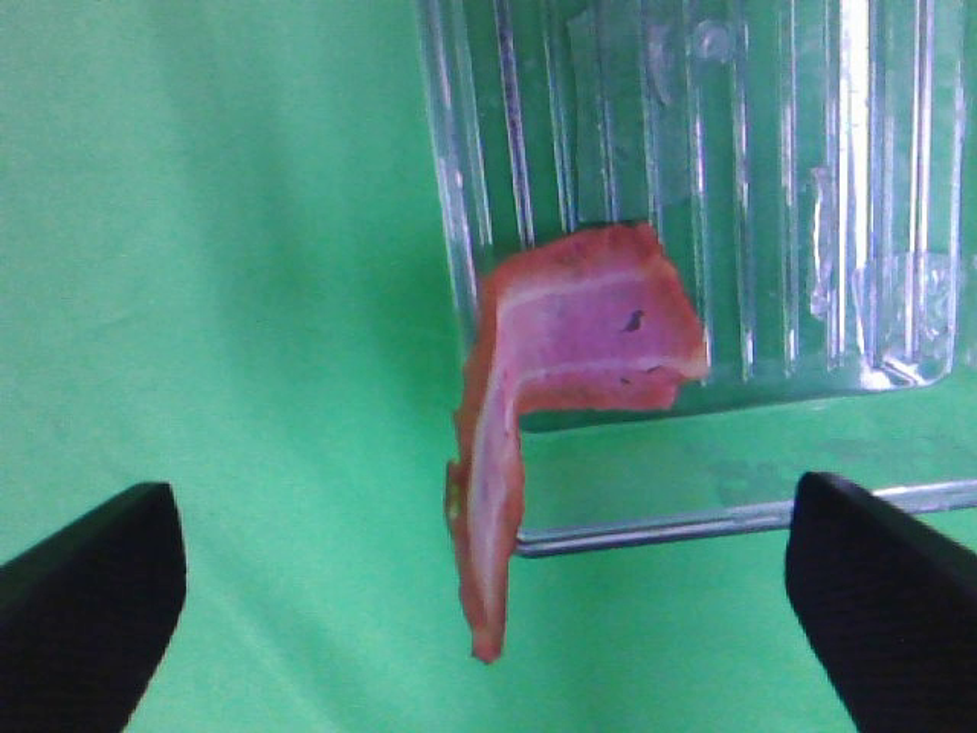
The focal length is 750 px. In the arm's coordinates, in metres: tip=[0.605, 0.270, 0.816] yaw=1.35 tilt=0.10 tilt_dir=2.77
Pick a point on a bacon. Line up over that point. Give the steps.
Bacon: at (565, 384)
Spot straight below the gripper: (485, 531)
Gap right in the picture ≈ 0.024 m
Gap up in the picture ≈ -0.003 m
Picture right, in the arm's axes = (cos(yaw), sin(yaw)) = (cos(1.35), sin(1.35)) = (0.219, 0.976)
Picture up, in the arm's axes = (-sin(yaw), cos(yaw)) = (-0.976, 0.219)
Move = gap right · picture right + gap up · picture up = 0.024 · (0.219, 0.976) + (-0.003) · (-0.976, 0.219) = (0.008, 0.023) m
Goal = tip + move = (0.605, 0.270) + (0.008, 0.023) = (0.613, 0.293) m
Distance to move = √(0.008² + 0.023²) = 0.024 m
Already lined up (within 0.02 m)? 0.024 ≥ 0.02, so no
